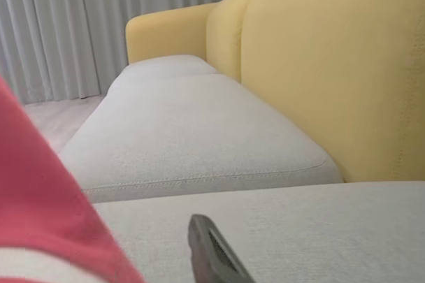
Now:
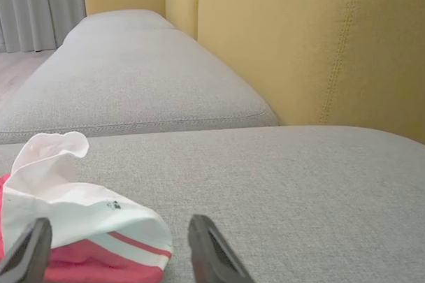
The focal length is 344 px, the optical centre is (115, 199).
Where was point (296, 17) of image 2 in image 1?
[353, 64]
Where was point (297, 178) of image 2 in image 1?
[380, 255]
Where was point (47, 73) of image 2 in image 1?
[95, 126]
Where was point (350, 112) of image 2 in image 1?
[424, 162]
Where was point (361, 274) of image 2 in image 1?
out of view
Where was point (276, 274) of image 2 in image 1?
out of view
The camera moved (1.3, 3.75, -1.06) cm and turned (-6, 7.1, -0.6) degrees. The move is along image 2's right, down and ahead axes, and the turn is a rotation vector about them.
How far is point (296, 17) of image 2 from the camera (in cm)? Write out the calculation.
In image 1: (353, 64)
Lens distortion: too large to triangulate
Depth by eye ~ 59.5 cm
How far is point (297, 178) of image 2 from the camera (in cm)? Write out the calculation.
In image 1: (380, 255)
Lens distortion: too large to triangulate
Depth by eye ~ 31.8 cm
